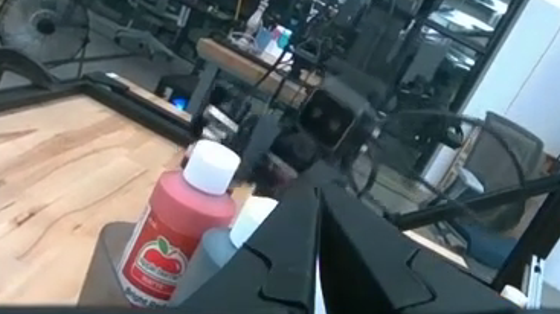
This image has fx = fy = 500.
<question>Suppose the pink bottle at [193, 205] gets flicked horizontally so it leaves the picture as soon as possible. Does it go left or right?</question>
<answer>left</answer>
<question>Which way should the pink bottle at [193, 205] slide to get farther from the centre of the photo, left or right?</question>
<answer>left</answer>
